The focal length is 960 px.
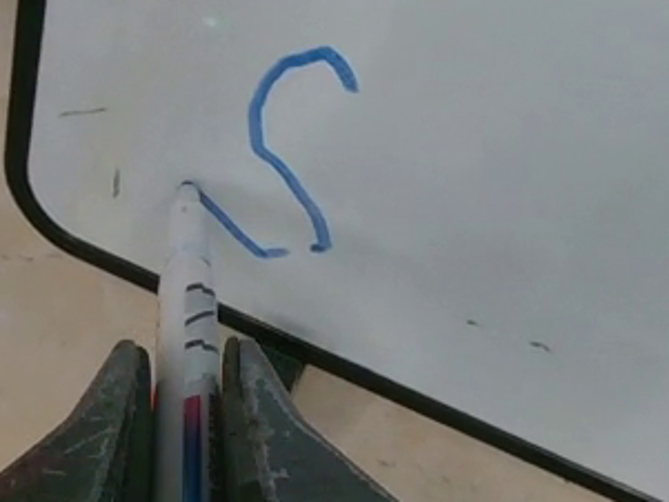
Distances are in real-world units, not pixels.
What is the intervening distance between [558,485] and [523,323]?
6.8cm

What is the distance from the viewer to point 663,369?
0.634 ft

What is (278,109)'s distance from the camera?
0.18m

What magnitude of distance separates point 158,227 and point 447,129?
0.07m

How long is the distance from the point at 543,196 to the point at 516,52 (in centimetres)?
2.9

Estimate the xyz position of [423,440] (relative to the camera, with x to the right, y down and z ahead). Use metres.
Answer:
(0.021, 0.047, 0.242)

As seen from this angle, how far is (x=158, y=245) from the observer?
21.0 cm

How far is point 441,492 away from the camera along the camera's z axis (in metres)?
0.24

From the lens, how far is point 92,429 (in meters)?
0.10

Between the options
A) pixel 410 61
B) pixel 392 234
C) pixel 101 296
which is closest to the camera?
pixel 410 61

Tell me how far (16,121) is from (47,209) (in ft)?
0.08

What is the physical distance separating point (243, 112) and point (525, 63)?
0.05 metres

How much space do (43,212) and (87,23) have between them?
0.182 feet

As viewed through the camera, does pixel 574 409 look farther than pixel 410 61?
Yes

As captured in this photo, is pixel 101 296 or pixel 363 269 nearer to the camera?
pixel 363 269

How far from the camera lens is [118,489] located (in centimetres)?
8.7

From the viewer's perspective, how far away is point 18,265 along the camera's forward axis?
24.0 centimetres

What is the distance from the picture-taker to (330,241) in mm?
196

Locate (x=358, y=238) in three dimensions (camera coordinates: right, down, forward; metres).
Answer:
(0.004, -0.003, 0.193)

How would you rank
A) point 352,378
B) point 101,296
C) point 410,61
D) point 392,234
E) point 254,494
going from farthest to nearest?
point 101,296 → point 352,378 → point 392,234 → point 410,61 → point 254,494

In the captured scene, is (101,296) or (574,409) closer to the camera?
(574,409)

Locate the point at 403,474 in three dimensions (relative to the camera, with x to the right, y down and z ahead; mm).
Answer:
(16, 55, 241)

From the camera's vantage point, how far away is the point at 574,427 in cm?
20.9
